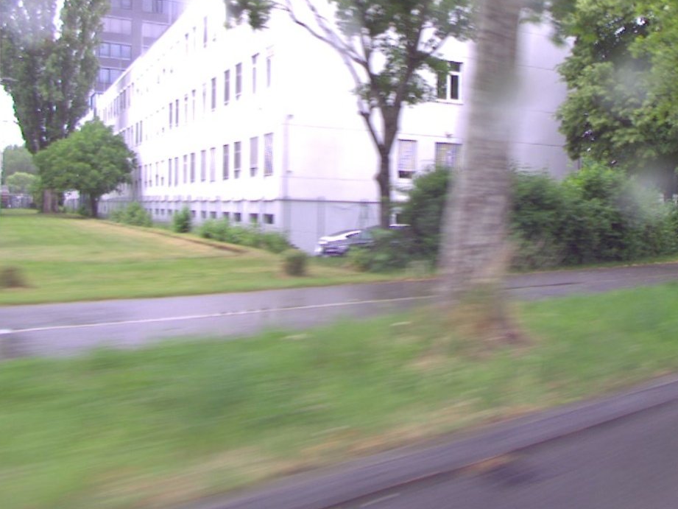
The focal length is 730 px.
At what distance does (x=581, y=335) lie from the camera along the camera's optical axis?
7821 mm

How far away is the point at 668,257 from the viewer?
23.8 meters

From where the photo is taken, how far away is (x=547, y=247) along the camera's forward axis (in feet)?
64.1

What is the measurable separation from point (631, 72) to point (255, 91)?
696 inches

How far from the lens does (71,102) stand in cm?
7010

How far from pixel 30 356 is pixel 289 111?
2583cm

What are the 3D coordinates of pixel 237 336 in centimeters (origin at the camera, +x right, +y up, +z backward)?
(-108, -85, -807)

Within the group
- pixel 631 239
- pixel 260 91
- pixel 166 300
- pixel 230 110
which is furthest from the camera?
pixel 230 110

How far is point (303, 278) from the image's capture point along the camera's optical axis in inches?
575

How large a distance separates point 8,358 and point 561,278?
12.8 meters

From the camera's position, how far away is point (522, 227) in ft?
62.0

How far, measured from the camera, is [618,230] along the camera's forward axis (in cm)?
2166

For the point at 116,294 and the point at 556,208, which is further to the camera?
the point at 556,208

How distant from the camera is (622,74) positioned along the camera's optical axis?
100 feet

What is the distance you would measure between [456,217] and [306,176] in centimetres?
2503

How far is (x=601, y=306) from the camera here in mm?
10859

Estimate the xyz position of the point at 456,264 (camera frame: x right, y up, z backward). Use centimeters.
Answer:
(127, -11, -778)

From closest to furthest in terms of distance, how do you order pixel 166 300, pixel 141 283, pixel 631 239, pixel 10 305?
pixel 10 305
pixel 166 300
pixel 141 283
pixel 631 239

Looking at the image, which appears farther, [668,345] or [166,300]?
[166,300]

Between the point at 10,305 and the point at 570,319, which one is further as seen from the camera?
the point at 10,305

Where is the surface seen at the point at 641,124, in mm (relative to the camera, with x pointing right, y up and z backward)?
(12642, 5218, -29459)

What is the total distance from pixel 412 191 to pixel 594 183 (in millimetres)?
7929

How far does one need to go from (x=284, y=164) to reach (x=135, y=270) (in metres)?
17.8
